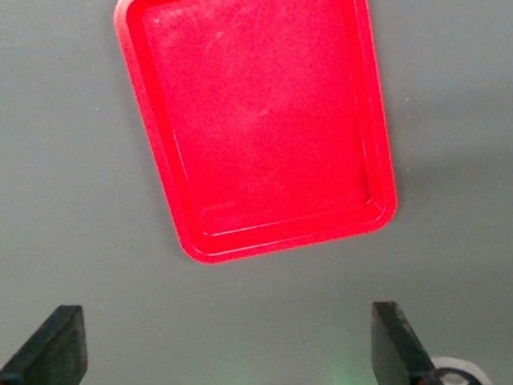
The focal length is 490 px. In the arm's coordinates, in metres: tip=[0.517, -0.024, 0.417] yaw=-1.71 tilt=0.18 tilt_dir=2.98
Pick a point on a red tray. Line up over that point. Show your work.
Red tray: pixel (257, 94)
Going straight down, the gripper lands at: (253, 108)
Offset right in the image ≈ 0.006 m
Offset up in the image ≈ 0.016 m
Image right, in the arm's axes = (cos(yaw), sin(yaw)) = (cos(-1.71), sin(-1.71)) = (-0.139, -0.990)
Image up, in the arm's axes = (-sin(yaw), cos(yaw)) = (0.990, -0.139)
Move = offset right × image right + offset up × image up = 0.006 × (-0.139, -0.990) + 0.016 × (0.990, -0.139) = (0.015, -0.008) m
Goal = tip + move = (0.517, -0.024) + (0.015, -0.008) = (0.532, -0.032) m
Length of the move = √(0.015² + (-0.008)²) = 0.017 m
Lined up already (within 0.02 m)? 0.017 < 0.02, so yes
